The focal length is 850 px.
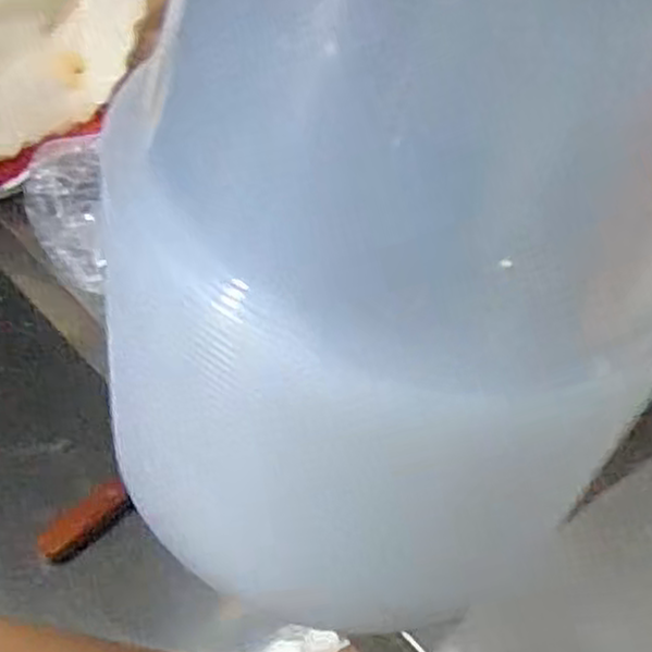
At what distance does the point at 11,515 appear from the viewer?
0.646 m

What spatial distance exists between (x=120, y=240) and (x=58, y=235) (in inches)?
1.15

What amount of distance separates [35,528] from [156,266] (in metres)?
0.394

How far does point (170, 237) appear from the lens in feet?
1.066

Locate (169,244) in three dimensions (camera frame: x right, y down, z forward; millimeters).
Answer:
(-61, -31, 326)

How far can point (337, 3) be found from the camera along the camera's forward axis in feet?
0.737

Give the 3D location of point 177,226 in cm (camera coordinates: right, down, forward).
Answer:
(-5.7, -3.7, 32.2)

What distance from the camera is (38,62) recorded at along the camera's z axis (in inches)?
15.38

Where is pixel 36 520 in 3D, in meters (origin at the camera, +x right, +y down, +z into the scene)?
(-0.228, 0.153, 0.645)

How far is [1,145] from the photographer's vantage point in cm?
36.9

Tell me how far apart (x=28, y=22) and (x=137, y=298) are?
15.3 cm

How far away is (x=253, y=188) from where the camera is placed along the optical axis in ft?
1.002

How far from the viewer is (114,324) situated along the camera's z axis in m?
0.346

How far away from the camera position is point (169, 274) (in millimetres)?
332

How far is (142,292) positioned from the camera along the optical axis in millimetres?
338

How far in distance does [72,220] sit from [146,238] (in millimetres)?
34
